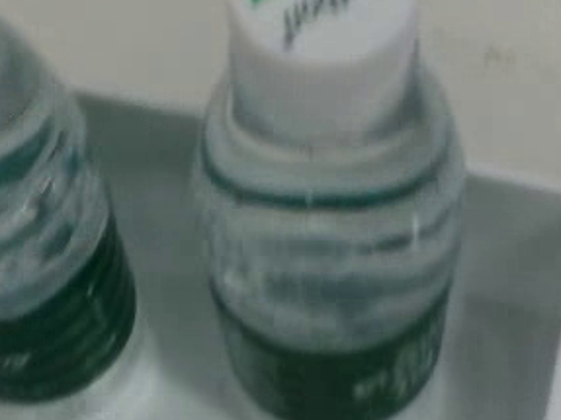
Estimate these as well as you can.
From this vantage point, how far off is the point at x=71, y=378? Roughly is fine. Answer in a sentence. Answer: That's 0.32 m.
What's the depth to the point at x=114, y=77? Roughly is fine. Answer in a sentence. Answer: That's 0.43 m.
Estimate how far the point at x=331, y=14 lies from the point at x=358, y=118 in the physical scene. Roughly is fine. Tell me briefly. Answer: Just about 0.02 m.
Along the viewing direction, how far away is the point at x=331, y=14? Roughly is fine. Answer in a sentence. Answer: It's about 0.21 m away.
